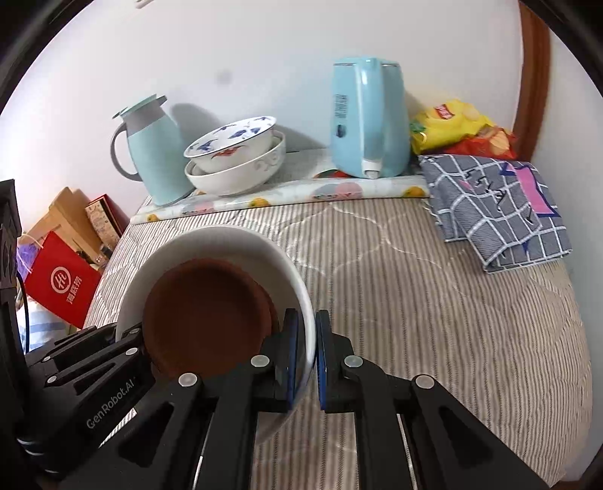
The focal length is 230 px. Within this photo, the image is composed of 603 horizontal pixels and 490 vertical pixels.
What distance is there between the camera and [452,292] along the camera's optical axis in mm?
236

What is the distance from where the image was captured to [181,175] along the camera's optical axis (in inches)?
16.45

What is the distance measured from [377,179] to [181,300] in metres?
0.31

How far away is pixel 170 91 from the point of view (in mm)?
356

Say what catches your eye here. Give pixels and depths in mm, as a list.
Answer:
- brown dish (207, 317): 114 mm

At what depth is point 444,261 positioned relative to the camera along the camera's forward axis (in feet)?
0.86

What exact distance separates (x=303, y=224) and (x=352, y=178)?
0.377 feet

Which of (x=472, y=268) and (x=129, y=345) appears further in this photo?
(x=472, y=268)

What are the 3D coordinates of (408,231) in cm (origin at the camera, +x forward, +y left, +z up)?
(29.9, -14.2, 3.4)

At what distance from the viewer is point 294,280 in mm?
107

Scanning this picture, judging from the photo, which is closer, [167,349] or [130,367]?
[130,367]

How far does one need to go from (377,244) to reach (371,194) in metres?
0.09

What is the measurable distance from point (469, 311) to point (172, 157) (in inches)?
21.96

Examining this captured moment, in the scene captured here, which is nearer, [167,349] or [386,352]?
[167,349]

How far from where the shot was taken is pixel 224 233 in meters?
0.13

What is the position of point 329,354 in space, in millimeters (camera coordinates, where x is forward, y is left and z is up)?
(83, -9, -38)

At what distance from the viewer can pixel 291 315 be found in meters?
0.10

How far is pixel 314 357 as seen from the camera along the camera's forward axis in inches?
3.47
